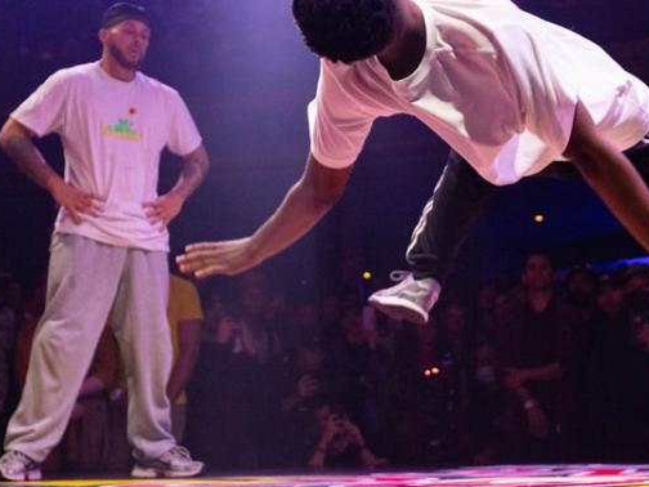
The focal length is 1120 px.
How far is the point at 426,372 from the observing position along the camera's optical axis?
22.1ft

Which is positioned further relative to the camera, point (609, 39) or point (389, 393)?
point (609, 39)

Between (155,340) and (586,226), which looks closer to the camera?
(155,340)

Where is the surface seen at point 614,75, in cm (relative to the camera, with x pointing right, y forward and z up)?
(62, 237, 36)

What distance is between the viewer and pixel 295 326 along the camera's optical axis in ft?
25.4

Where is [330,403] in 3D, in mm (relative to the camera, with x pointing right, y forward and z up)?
(36, 6678, -950)

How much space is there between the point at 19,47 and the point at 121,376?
18.7 ft

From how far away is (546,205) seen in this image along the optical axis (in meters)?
10.4

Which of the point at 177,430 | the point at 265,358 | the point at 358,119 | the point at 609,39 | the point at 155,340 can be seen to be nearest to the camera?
the point at 358,119

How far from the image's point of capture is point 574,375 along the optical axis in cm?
611

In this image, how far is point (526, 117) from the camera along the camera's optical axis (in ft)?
6.89

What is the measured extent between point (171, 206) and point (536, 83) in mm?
2608

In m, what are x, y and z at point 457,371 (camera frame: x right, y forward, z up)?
(0.82, 6.90, -0.79)

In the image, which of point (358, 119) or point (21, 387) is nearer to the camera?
point (358, 119)

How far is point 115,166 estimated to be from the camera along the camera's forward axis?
14.6 feet

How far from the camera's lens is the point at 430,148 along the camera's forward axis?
1002 cm

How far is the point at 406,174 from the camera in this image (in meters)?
10.4

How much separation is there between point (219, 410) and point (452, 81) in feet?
16.3

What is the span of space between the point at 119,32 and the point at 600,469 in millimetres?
2492

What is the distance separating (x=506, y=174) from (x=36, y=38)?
9.51m

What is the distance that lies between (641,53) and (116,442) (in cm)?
562

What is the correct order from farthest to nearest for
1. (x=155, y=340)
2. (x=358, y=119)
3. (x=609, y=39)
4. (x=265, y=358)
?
(x=609, y=39)
(x=265, y=358)
(x=155, y=340)
(x=358, y=119)

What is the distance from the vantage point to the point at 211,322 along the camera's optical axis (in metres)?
7.44
